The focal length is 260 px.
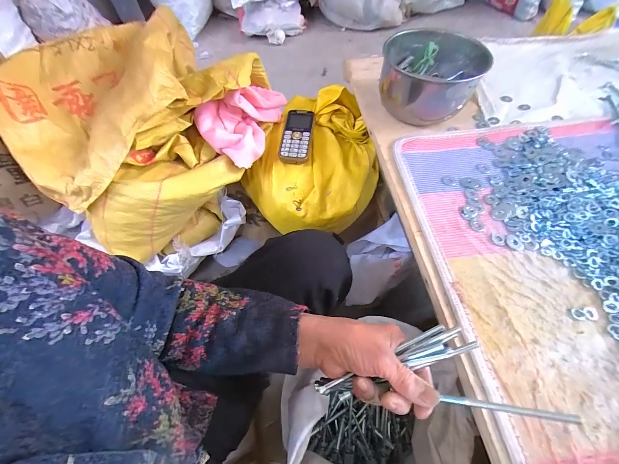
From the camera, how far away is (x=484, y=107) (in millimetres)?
505

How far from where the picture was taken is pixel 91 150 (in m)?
0.404

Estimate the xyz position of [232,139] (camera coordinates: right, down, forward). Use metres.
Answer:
(-0.136, -0.165, 0.464)

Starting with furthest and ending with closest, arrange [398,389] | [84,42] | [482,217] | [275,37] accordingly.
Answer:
1. [275,37]
2. [84,42]
3. [482,217]
4. [398,389]

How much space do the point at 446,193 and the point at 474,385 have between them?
0.817 feet

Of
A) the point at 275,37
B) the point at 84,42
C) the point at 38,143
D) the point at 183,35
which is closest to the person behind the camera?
the point at 38,143

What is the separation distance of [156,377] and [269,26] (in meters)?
1.939

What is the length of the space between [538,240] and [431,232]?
0.455 feet

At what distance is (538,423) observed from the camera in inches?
9.77

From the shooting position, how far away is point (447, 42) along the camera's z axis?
1.578 feet

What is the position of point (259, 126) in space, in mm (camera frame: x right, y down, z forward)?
(-101, -212, 525)

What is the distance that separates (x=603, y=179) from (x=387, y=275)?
14.91 inches

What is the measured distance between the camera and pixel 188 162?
47.5cm

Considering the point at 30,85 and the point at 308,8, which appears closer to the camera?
the point at 30,85

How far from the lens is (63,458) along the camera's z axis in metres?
0.144

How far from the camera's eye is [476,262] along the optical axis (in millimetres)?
330

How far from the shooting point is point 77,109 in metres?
0.451

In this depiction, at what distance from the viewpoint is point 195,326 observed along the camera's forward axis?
297 mm

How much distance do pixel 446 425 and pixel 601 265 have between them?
0.295m

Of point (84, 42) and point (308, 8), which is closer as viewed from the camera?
point (84, 42)

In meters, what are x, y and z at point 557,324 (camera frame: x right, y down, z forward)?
(0.279, 0.104, 0.294)

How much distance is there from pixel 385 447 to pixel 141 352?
483 mm

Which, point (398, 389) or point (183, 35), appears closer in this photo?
point (398, 389)
